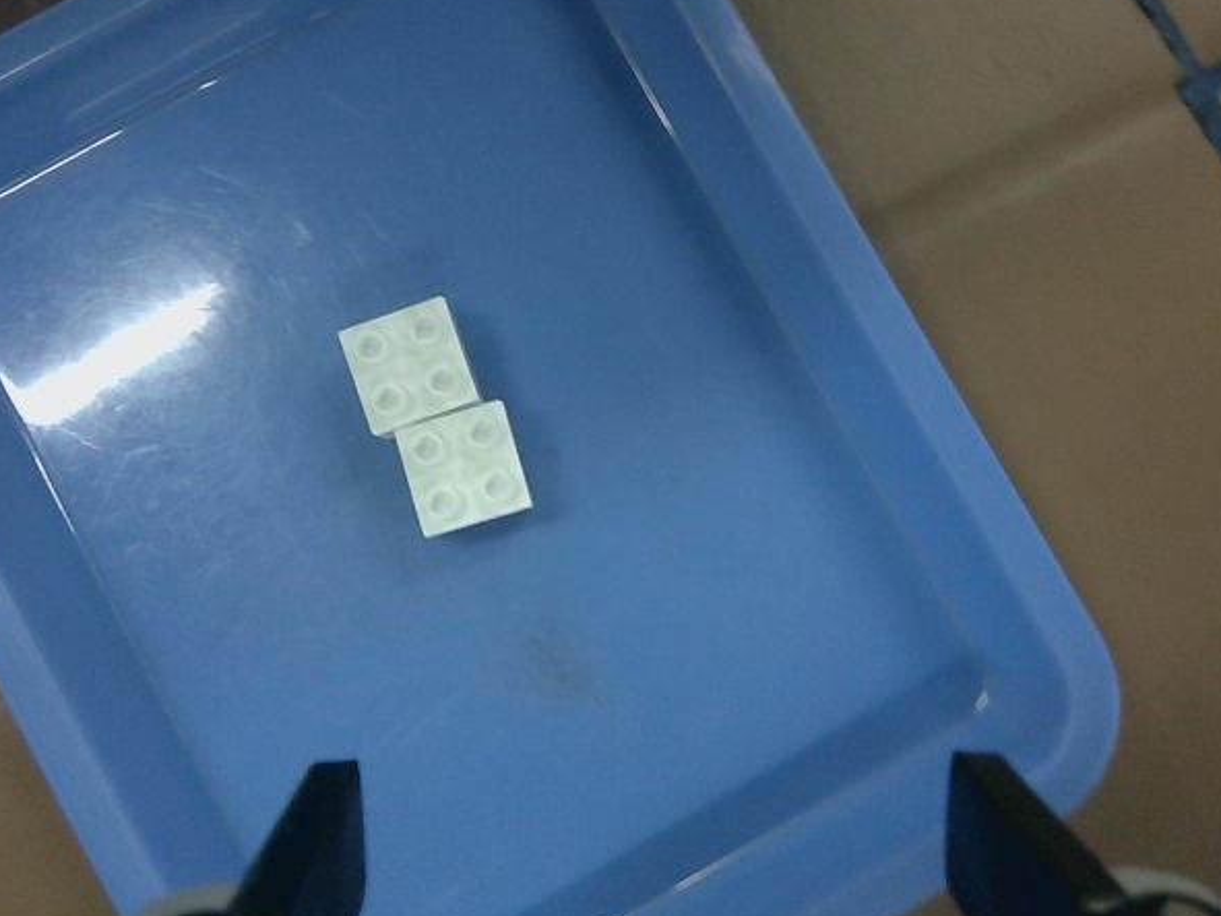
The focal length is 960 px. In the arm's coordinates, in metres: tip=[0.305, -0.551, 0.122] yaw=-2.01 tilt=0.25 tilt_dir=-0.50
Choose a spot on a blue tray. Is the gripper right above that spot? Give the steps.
Blue tray: at (672, 695)
Where the gripper would land: (615, 684)
Error right in the image ≈ 0.016 m
Error up in the image ≈ -0.004 m
Image right, in the arm's axes = (cos(yaw), sin(yaw)) = (cos(-2.01), sin(-2.01)) = (-0.425, -0.905)
Image up, in the arm's axes = (-sin(yaw), cos(yaw)) = (0.905, -0.425)
Move = error right × image right + error up × image up = 0.016 × (-0.425, -0.905) + (-0.004) × (0.905, -0.425) = (-0.010, -0.013) m
New position = tip + move = (0.305, -0.551) + (-0.010, -0.013) = (0.295, -0.564) m
Length of the move = √((-0.010)² + (-0.013)²) = 0.016 m
Lined up (within 0.02 m)? 0.016 < 0.02, so yes
